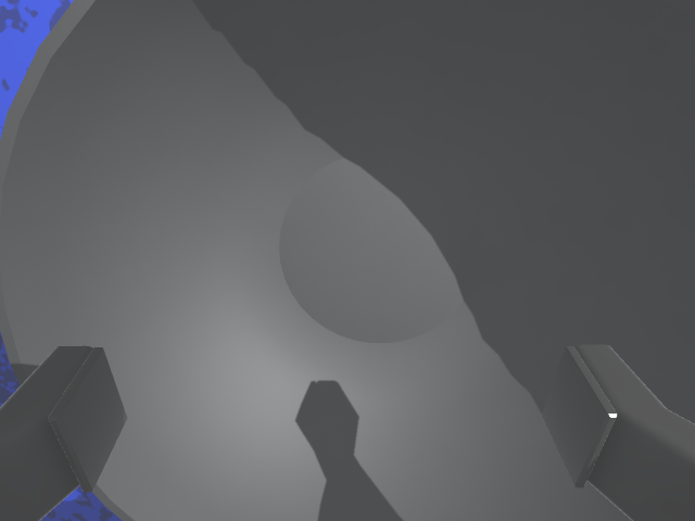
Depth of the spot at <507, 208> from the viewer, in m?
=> 0.159 meters
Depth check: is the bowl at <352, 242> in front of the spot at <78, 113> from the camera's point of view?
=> No
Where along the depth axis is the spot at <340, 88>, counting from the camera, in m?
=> 0.145 meters
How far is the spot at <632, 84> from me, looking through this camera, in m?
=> 0.109 meters
